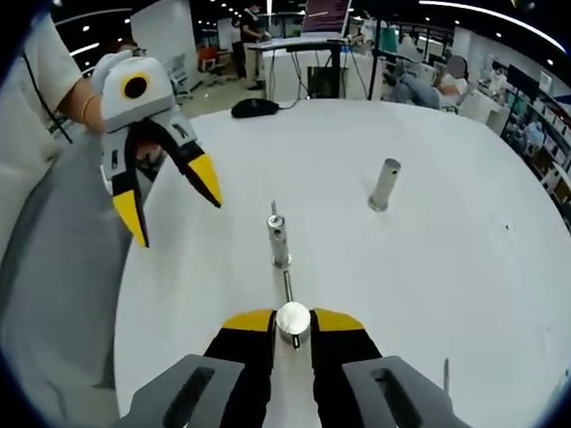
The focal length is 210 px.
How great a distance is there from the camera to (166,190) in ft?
0.921

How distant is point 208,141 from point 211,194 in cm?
26.1

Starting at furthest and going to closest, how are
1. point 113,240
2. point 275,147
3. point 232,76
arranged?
point 232,76, point 275,147, point 113,240

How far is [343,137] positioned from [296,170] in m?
0.134

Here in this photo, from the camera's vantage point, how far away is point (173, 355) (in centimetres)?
13.4

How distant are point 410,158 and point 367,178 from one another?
0.121 meters

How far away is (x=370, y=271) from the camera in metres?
0.183

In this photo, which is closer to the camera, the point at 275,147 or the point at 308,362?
the point at 308,362

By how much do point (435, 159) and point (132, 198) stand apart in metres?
0.452

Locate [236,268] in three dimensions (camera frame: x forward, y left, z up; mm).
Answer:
(194, 49, -54)

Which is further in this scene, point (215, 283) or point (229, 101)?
point (229, 101)

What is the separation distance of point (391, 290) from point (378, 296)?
1.6cm

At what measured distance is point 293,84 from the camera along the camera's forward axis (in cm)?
166.8

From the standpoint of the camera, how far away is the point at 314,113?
0.424 metres

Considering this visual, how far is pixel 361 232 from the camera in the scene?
21.3 cm

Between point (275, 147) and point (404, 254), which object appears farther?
point (275, 147)

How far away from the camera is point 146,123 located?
0.160 meters

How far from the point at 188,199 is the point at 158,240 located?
7.2 centimetres

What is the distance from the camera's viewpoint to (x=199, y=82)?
352.8cm

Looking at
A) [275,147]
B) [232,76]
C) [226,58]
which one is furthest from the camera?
[232,76]

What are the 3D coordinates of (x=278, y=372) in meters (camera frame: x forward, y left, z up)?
(0.129, 0.006, -0.126)

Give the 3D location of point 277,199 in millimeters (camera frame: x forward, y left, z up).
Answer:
(251, 9, 17)

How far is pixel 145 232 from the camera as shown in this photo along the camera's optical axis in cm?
12.9
